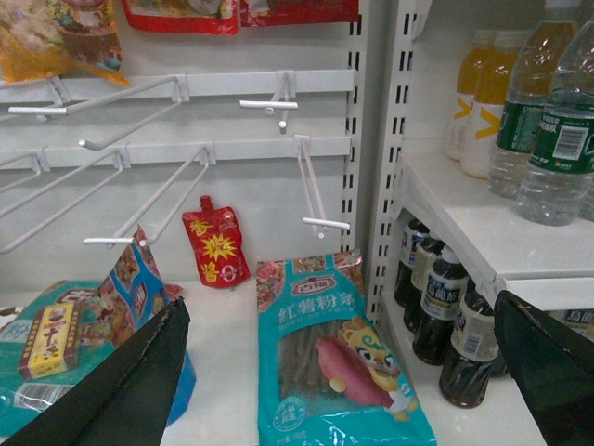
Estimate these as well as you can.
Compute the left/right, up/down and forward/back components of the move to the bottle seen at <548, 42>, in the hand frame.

right by 24.6 centimeters; up by 4.6 centimeters; forward by 35.5 centimeters

